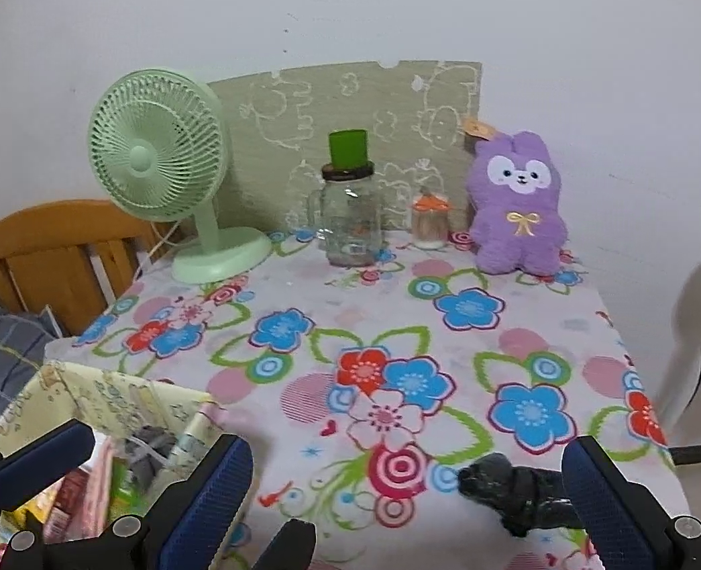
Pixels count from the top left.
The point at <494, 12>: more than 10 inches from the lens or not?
Yep

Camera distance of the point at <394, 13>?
Approximately 0.52 metres

